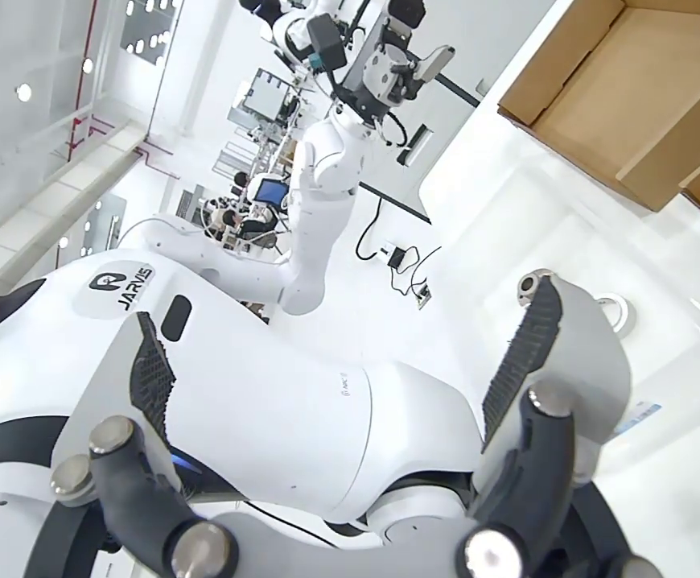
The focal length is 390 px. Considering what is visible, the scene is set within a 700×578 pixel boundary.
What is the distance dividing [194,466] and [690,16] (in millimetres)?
754

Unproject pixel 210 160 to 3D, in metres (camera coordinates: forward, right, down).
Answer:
(6.643, -2.476, -2.196)

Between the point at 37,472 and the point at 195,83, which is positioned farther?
the point at 195,83

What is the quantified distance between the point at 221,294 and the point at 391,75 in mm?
362

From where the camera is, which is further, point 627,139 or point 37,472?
point 627,139

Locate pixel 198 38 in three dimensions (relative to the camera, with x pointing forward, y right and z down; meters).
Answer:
(5.895, -2.396, -3.871)

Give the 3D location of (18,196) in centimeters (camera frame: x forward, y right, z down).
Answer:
(528.0, -469.0, -129.0)

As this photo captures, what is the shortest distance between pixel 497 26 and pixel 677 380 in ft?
3.08

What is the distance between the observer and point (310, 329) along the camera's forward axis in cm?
333.2

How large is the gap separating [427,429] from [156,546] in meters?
0.48

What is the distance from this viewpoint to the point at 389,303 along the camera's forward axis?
224.4 cm

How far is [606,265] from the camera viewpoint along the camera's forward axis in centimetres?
41.1

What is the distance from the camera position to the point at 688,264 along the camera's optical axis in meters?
0.34

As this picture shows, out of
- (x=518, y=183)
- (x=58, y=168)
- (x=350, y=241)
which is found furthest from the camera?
(x=58, y=168)

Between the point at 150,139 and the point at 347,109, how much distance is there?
285.10 inches

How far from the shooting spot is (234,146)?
6.16m

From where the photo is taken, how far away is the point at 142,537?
61 millimetres

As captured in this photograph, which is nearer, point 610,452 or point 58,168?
point 610,452

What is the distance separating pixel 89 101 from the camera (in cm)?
605.5

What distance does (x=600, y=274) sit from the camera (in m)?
0.41

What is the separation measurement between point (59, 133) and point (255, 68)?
3.07 meters

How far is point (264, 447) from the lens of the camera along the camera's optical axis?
1.371 ft

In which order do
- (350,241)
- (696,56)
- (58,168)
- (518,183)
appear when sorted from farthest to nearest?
(58,168), (350,241), (518,183), (696,56)
